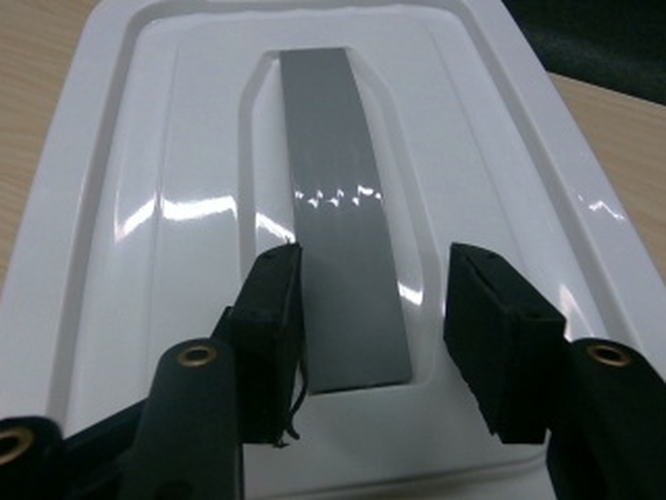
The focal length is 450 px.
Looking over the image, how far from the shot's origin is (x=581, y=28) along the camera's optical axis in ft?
4.808

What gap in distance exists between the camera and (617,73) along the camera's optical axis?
134.1 cm

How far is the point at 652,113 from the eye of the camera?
1.152ft

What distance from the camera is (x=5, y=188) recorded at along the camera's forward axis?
0.298 meters

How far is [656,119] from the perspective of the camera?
1.140 ft

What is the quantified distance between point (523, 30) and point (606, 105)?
1.320 m

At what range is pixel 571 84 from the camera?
36.5 centimetres

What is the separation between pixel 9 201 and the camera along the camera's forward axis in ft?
0.960

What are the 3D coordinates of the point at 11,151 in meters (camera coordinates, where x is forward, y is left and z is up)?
(0.315, 0.225, 0.069)

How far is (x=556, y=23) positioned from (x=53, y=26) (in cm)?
156.7

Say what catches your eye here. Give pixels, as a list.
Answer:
- flat grey strip [344,198]

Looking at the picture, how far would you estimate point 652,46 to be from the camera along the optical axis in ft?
4.643

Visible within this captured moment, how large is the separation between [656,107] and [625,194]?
4.18 inches

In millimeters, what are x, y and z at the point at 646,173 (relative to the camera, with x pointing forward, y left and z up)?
(318, -223, 54)
